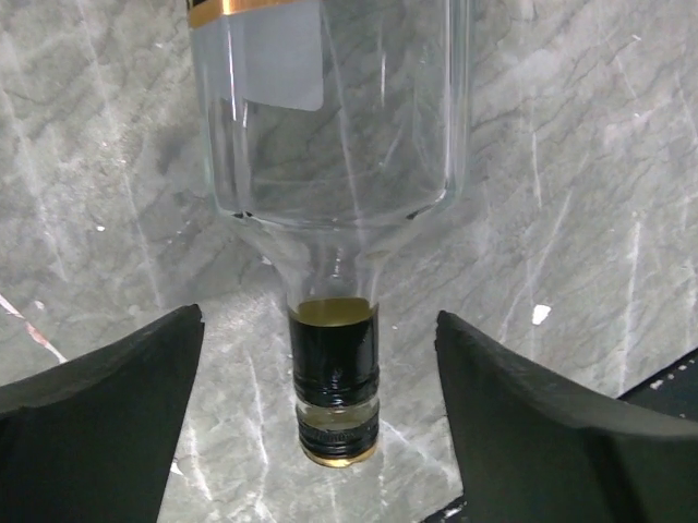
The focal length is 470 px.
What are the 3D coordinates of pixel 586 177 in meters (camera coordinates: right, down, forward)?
(0.099, -0.035, 0.197)

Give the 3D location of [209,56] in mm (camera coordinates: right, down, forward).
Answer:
(-45, -67, 151)

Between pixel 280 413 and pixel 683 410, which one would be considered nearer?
pixel 280 413

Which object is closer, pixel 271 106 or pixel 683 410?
pixel 271 106

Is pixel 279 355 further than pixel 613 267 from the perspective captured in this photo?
No

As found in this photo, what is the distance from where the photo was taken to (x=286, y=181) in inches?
6.69

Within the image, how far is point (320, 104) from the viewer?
16.4cm

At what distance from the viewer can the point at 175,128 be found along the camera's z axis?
0.16 m

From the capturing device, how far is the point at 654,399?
0.820 ft

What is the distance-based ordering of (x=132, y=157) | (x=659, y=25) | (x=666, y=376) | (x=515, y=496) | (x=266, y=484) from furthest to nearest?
(x=666, y=376)
(x=266, y=484)
(x=659, y=25)
(x=132, y=157)
(x=515, y=496)

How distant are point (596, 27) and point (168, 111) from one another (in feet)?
0.52

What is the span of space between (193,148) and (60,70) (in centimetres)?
4.5

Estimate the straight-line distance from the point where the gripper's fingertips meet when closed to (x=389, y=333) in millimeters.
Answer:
59

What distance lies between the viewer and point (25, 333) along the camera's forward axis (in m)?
0.17

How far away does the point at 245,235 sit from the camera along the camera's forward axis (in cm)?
17.3

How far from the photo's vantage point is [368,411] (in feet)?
0.51

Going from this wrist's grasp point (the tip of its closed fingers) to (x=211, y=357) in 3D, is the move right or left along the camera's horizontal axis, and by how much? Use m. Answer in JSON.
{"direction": "left", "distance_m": 0.045}

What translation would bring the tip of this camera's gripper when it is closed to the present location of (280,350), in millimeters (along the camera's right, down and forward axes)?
(-18, 18, 42)

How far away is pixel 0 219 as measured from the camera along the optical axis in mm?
152

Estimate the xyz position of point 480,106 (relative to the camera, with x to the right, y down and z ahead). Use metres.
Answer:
(0.049, -0.058, 0.177)

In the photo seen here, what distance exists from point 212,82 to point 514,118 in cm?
11.2

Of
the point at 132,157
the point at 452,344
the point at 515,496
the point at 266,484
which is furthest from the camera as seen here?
the point at 266,484

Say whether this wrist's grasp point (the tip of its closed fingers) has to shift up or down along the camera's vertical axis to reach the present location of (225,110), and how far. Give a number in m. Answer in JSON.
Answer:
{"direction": "up", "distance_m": 0.069}

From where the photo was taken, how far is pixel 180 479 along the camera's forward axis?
20.1 centimetres

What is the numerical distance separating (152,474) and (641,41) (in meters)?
0.22

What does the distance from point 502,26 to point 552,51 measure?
0.02 metres

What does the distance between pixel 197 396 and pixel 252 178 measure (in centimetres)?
9.2
